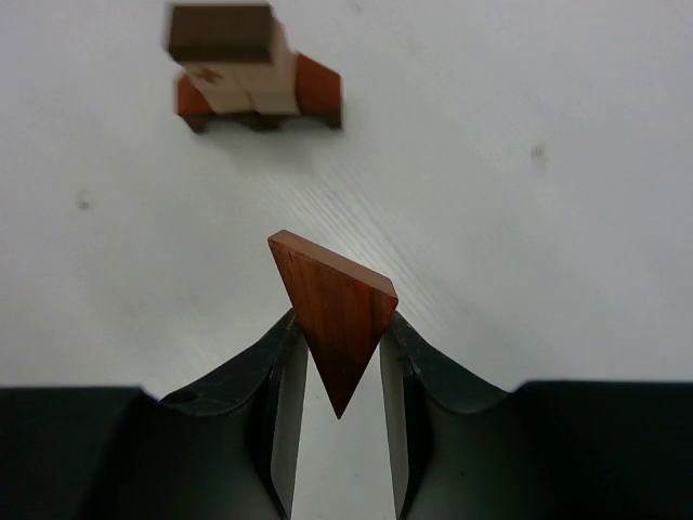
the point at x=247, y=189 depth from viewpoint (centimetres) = 32
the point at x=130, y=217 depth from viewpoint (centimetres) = 31
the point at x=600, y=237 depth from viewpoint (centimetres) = 30
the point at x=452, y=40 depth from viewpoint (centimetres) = 33
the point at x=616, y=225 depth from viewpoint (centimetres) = 30
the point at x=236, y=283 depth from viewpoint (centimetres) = 30
